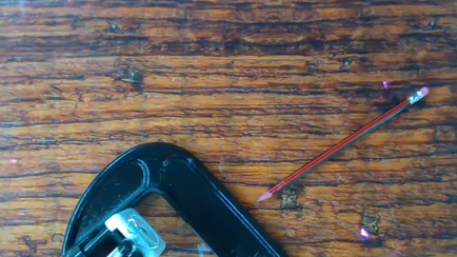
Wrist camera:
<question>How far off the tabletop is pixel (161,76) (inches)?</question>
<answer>Approx. 0.0 inches</answer>
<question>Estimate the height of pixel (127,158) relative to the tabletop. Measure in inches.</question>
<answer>Approx. 0.6 inches</answer>
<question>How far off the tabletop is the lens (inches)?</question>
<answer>Approx. 16.8 inches</answer>
